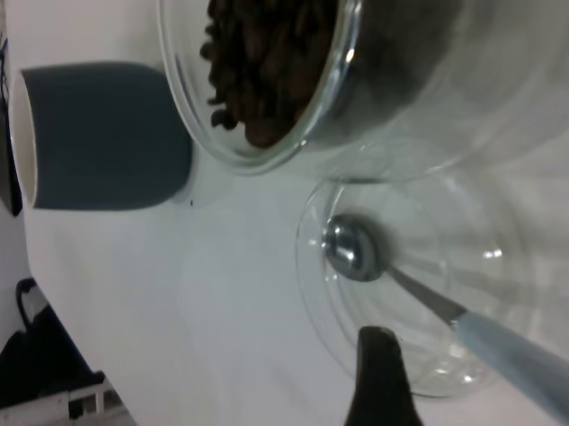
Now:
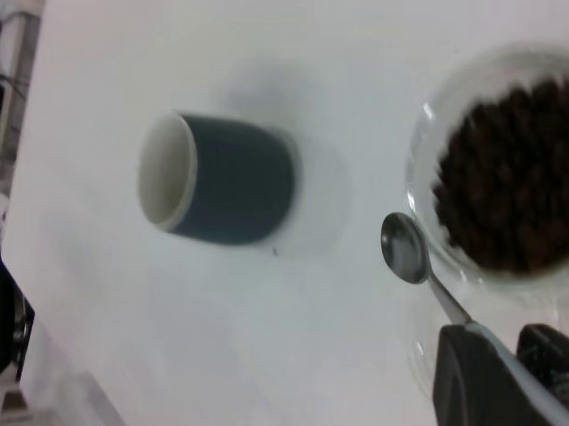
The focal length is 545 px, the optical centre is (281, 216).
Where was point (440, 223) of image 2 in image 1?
[218, 99]
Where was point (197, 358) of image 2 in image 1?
[165, 341]
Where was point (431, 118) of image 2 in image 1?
out of view
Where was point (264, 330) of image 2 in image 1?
[205, 297]
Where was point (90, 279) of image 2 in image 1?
[83, 277]
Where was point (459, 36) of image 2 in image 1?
out of view
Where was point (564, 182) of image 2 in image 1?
out of view
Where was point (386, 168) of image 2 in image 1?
hidden
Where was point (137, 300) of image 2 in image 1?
[114, 290]
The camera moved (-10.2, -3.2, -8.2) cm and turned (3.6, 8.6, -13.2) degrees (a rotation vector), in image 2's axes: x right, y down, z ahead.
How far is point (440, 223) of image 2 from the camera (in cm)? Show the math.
Match in image 1: (218, 99)
Lens distortion: small
Without the rotation = (218, 99) rotated by (-3.6, -8.6, 13.2) degrees = (160, 111)
Parallax in x = 160 - 440 = -280 px
Pixels from centre = 160 - 281 = -121 px
Depth = (focal length × move right - pixels from centre × move ahead) / parallax = (545 × (-10.2) - (-121) × (-8.2)) / (-280) = (-5559 - 992.2) / (-280) = -6551.2 / (-280) = 23.4 cm
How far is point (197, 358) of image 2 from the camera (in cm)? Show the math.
Match in image 1: (165, 341)
Lens distortion: small
Without the rotation = (165, 341) rotated by (-3.6, -8.6, 13.2) degrees = (42, 343)
Parallax in x = 42 - 197 = -155 px
Pixels from centre = 42 - 281 = -239 px
Depth = (focal length × move right - pixels from centre × move ahead) / parallax = (545 × (-10.2) - (-239) × (-8.2)) / (-155) = (-5559 - 1959.8) / (-155) = -7518.8 / (-155) = 48.5 cm
